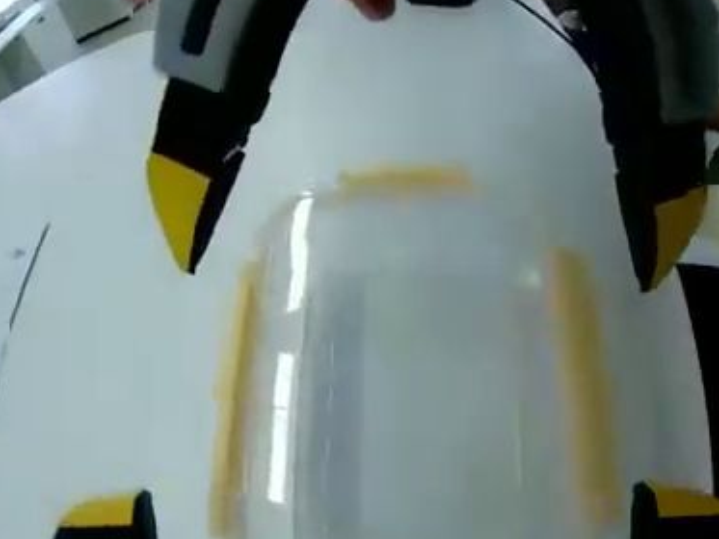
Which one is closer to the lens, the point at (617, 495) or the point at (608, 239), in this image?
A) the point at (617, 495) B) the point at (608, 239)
A
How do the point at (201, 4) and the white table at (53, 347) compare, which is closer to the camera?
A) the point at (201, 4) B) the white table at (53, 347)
A
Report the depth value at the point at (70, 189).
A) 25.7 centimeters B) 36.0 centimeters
B
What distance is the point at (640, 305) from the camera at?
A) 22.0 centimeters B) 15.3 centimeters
A
